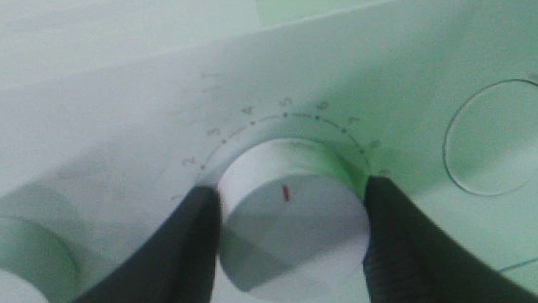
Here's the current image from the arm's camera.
how far r the fingers from the smooth round white knob located at (289, 242)
Use cm.

1.1 cm

